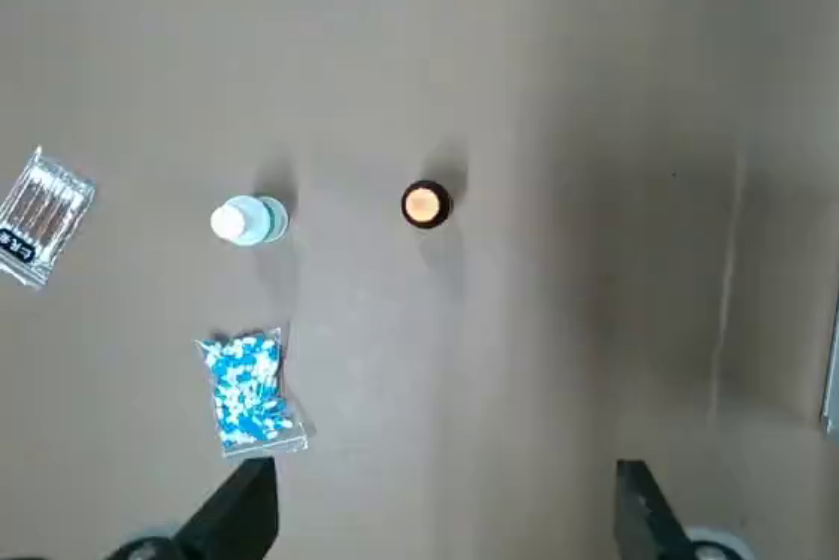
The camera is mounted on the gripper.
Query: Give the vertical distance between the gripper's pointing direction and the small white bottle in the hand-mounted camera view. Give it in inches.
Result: up: 2 in
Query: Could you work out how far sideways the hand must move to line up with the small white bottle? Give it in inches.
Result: left: 8 in
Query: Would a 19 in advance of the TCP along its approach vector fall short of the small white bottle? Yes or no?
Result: no
